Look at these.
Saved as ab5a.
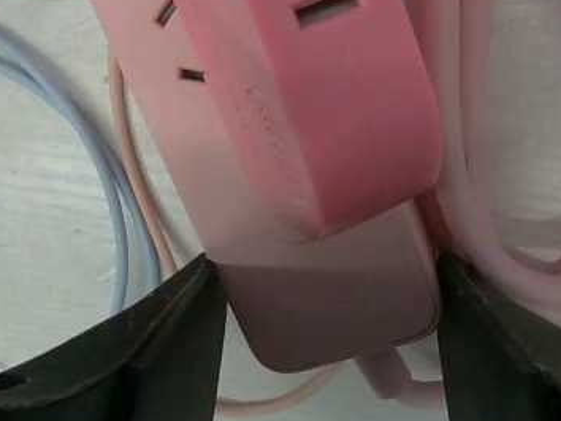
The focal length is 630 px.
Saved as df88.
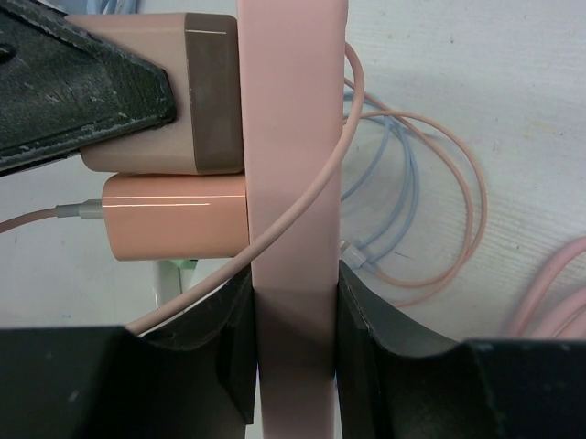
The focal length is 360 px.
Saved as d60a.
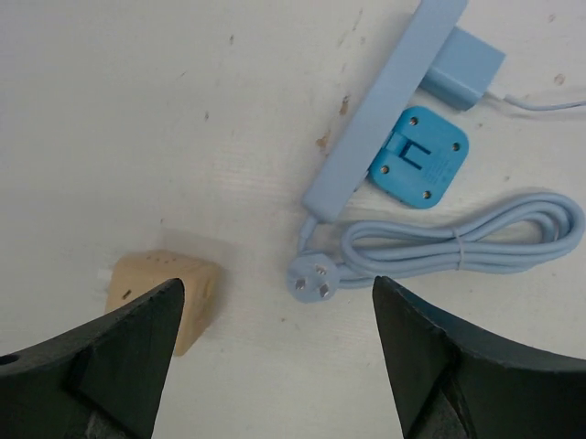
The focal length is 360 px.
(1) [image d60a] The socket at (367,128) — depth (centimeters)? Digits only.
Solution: 23.2
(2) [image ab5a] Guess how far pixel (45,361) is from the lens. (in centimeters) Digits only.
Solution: 8.8
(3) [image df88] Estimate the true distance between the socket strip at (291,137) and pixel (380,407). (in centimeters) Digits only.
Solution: 6.6
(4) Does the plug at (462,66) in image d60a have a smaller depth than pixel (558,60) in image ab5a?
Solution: No
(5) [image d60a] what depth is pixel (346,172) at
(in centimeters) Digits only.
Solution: 23.5
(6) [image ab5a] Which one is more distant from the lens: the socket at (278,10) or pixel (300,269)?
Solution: pixel (300,269)
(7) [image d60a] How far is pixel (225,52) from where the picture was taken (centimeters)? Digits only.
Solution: 27.5
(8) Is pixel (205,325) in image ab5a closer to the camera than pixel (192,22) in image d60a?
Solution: Yes
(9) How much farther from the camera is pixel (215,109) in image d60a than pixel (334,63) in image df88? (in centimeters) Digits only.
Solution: 18.8
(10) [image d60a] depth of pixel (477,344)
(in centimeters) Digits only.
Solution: 7.8
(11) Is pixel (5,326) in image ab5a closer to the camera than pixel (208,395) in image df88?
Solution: No
